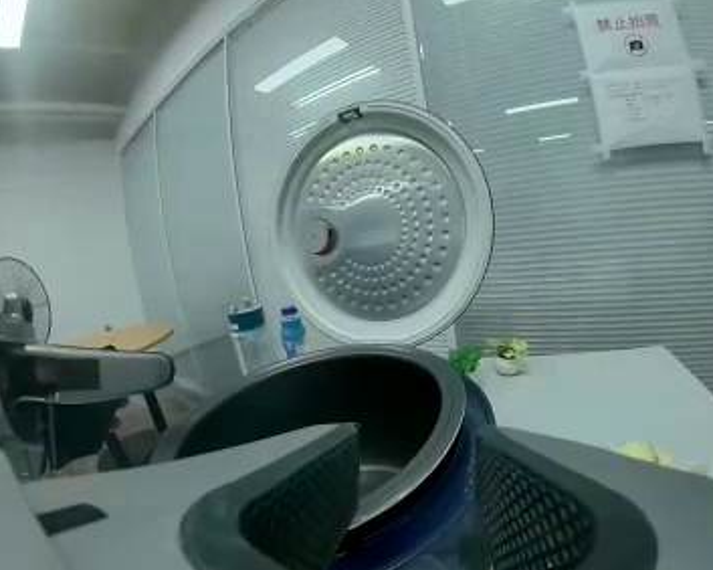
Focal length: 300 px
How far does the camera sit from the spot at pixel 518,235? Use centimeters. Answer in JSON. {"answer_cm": 83.2}
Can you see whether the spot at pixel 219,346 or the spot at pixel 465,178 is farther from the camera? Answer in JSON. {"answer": "spot at pixel 219,346"}
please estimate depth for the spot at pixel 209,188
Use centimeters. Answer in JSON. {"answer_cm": 170.8}
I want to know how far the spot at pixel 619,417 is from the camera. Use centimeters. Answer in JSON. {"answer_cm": 35.0}
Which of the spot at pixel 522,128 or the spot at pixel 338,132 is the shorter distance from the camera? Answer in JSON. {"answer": "spot at pixel 338,132"}
